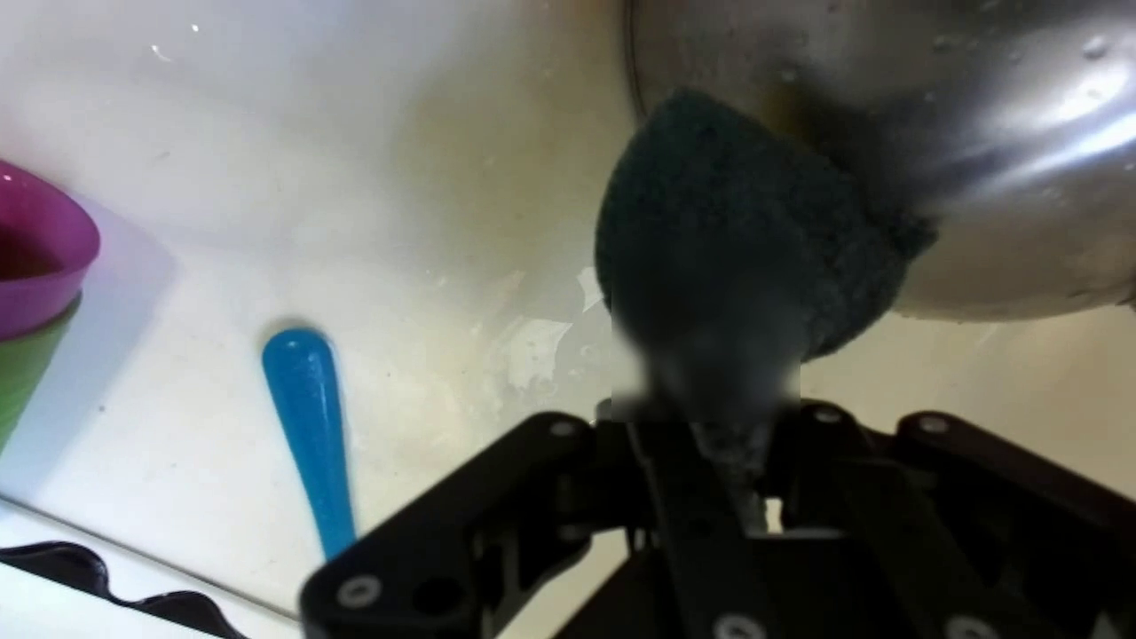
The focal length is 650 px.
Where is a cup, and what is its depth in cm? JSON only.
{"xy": [41, 301], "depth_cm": 15.6}
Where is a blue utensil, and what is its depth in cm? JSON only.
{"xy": [311, 425], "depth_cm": 23.1}
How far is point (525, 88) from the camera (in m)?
0.214
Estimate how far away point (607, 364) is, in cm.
25.4
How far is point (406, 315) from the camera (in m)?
0.229
